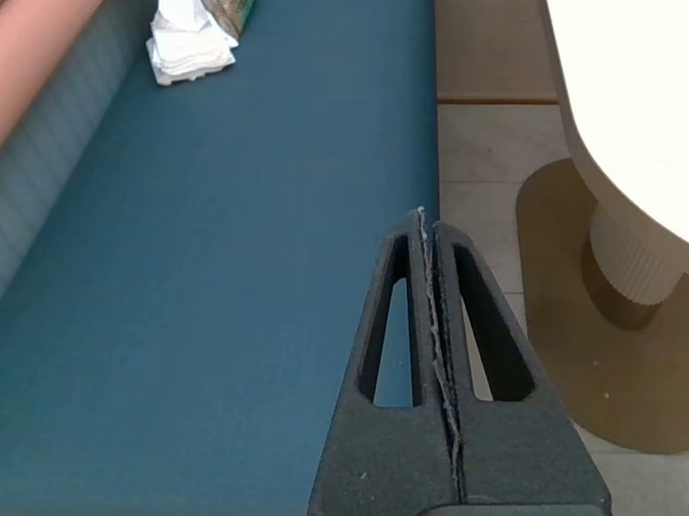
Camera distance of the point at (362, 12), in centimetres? 103.9 centimetres.
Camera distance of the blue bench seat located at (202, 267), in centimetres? 68.7 centimetres.
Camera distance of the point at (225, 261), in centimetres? 69.0 centimetres.
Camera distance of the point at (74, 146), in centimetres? 84.3 centimetres.
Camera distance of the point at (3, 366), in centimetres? 63.1 centimetres.
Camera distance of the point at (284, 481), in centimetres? 52.2 centimetres.
